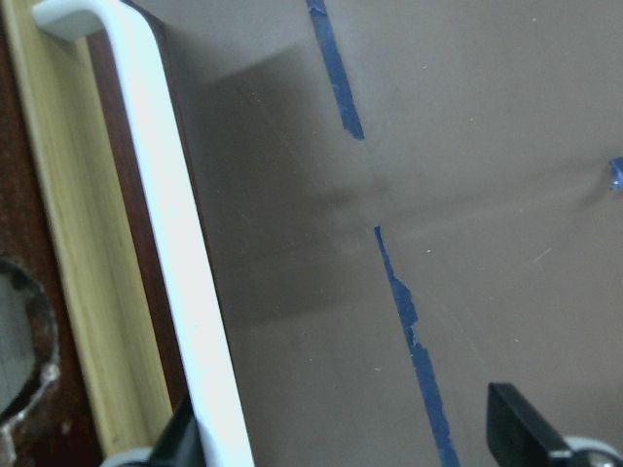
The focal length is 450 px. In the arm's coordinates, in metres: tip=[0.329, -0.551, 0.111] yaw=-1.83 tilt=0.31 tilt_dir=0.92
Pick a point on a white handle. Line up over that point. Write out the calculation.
White handle: at (68, 19)
Going straight down, the gripper lands at: (388, 329)
Gap right in the image ~ -0.085 m
Gap up in the image ~ 0.133 m
Image right, in the arm's axes = (cos(yaw), sin(yaw)) = (cos(-1.83), sin(-1.83)) = (-0.256, -0.967)
Image up, in the arm's axes = (-sin(yaw), cos(yaw)) = (0.967, -0.256)
Move = gap right * image right + gap up * image up = -0.085 * (-0.256, -0.967) + 0.133 * (0.967, -0.256) = (0.150, 0.048) m
Target = tip + move = (0.329, -0.551) + (0.150, 0.048) = (0.479, -0.503) m
Length of the move = sqrt(0.150**2 + 0.048**2) = 0.157 m
Lined up before moving (within 0.02 m)? 0.157 >= 0.02, so no
